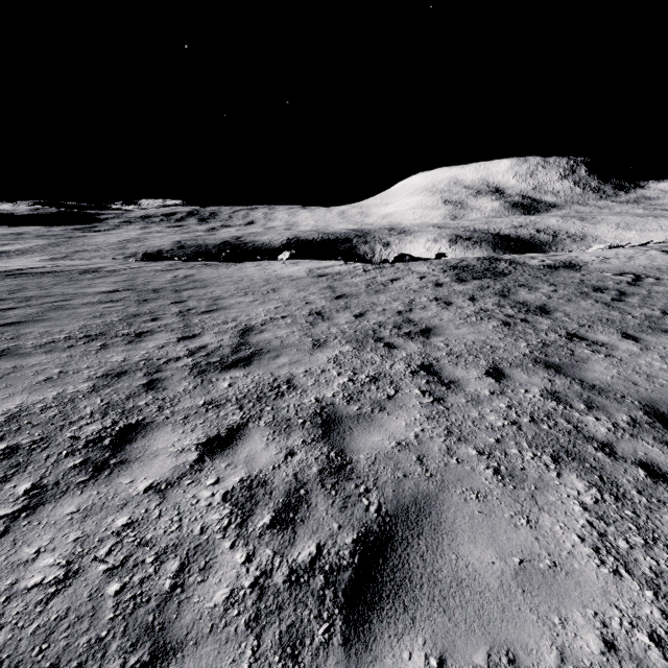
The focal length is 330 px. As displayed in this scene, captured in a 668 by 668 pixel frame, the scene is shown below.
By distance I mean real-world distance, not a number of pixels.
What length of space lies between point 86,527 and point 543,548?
3184mm

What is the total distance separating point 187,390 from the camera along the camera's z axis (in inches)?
180

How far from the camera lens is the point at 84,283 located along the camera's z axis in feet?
44.3

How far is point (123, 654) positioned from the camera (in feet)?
5.43

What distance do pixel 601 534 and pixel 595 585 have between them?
0.49m

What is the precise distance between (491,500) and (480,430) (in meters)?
1.08

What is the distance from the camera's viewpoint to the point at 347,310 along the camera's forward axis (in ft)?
30.2

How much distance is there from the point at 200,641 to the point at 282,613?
421 millimetres

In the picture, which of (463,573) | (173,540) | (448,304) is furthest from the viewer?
(448,304)

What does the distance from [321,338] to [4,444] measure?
480 cm

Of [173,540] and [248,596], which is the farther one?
[173,540]

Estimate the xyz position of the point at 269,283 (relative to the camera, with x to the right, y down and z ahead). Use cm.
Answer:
(-260, -205, 1352)

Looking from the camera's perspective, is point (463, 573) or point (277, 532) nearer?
point (463, 573)

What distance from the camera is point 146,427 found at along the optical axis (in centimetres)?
366

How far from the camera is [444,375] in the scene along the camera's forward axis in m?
5.10

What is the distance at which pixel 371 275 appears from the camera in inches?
599

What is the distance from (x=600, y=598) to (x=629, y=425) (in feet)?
8.87

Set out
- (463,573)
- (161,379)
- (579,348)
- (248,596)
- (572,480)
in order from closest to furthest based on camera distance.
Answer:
1. (248,596)
2. (463,573)
3. (572,480)
4. (161,379)
5. (579,348)

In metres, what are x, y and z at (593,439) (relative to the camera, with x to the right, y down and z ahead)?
(2.75, 1.13, 3.55)

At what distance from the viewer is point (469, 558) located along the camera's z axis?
2180mm

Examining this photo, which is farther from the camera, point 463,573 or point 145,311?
point 145,311

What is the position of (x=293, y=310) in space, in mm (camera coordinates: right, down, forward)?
(-1100, -643, 9141)

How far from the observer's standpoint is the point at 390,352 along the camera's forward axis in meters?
6.14
